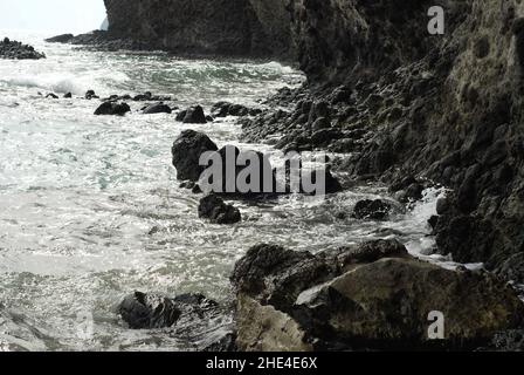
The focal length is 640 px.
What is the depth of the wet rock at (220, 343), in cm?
661.7
